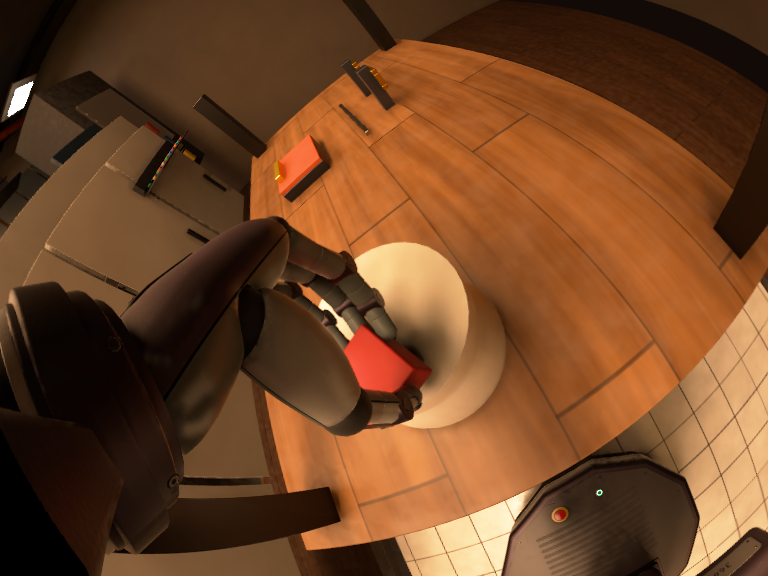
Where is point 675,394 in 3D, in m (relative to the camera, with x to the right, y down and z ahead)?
(1.002, 0.366, 0.601)

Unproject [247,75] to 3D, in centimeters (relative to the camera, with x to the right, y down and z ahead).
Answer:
(-150.4, -234.1, 239.2)

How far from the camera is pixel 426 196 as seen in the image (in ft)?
1.33

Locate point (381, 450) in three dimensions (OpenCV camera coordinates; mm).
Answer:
(-3, 182, 295)

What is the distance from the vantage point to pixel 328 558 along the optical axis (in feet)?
3.31

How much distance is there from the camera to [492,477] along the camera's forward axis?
22.4cm

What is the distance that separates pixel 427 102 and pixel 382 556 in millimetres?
1520

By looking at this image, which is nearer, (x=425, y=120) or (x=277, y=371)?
(x=277, y=371)

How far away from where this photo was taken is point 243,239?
0.300 feet

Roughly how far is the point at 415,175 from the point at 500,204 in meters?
0.16

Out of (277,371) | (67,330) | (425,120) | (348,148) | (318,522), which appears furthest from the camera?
(348,148)

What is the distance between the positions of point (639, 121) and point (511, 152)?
21.3 cm

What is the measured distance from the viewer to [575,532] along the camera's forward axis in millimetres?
465

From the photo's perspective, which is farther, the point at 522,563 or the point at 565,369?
the point at 522,563

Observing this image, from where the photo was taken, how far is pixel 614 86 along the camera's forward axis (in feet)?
3.67

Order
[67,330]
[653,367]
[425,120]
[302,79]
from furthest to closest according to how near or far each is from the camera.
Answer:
1. [302,79]
2. [425,120]
3. [653,367]
4. [67,330]

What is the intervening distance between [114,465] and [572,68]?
2.46m

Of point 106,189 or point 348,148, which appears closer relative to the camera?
point 348,148

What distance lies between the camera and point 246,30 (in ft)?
6.52

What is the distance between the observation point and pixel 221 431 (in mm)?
729

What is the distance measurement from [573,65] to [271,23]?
2.89 meters

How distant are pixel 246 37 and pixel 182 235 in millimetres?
2671

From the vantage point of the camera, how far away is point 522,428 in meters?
0.23
